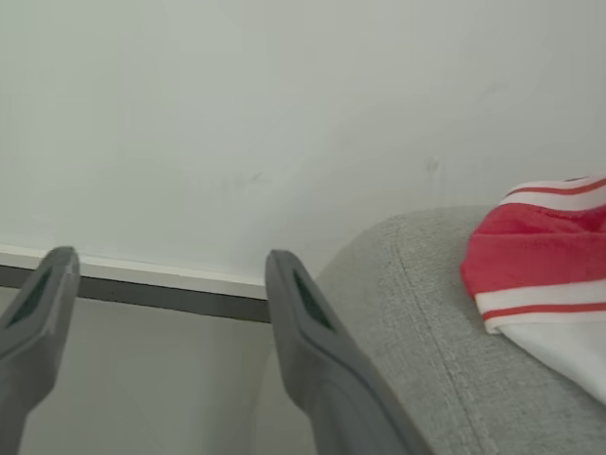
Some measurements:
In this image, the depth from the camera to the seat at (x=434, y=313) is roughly 237 millimetres.
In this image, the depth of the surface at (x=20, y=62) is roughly 427 millimetres.
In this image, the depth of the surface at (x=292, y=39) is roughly 460 millimetres.
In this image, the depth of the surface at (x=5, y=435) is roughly 64 millimetres.
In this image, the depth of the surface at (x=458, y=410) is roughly 198 millimetres.
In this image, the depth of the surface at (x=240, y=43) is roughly 454 millimetres.
